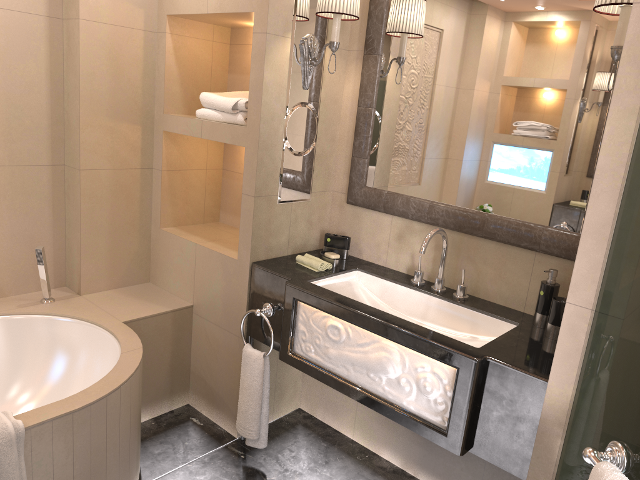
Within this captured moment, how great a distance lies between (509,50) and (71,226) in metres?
2.05

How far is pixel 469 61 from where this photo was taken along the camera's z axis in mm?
2100

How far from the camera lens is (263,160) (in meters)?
2.27

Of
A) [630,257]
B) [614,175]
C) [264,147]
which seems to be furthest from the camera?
[630,257]

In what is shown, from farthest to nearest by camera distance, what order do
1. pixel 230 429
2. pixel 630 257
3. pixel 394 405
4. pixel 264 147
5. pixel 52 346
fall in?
pixel 630 257 > pixel 230 429 > pixel 52 346 > pixel 264 147 > pixel 394 405

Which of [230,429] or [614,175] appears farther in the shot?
[230,429]

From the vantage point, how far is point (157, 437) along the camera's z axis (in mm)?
2510

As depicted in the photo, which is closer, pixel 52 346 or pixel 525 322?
pixel 525 322

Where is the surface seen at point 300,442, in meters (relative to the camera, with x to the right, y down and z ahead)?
(-0.09, 0.94, 2.58)

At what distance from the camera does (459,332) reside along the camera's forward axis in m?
2.11

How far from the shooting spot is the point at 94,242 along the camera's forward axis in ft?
8.60

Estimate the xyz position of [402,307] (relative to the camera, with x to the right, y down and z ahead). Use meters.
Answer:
(0.34, 0.28, 2.27)

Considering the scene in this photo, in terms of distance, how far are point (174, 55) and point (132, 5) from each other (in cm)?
27

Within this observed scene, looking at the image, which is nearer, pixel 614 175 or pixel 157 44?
pixel 614 175

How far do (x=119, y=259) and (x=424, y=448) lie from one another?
5.53 feet

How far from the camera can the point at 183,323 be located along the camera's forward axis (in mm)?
2650

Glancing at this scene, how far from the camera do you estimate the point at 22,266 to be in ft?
8.37

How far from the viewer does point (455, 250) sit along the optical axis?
2251 millimetres

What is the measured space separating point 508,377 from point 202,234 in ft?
5.48

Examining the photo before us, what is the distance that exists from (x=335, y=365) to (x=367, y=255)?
651mm

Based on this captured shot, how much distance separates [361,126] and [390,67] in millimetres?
276

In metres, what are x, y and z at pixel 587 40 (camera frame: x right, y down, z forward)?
(0.88, -0.65, 1.82)

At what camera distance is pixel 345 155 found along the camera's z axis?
8.44 feet
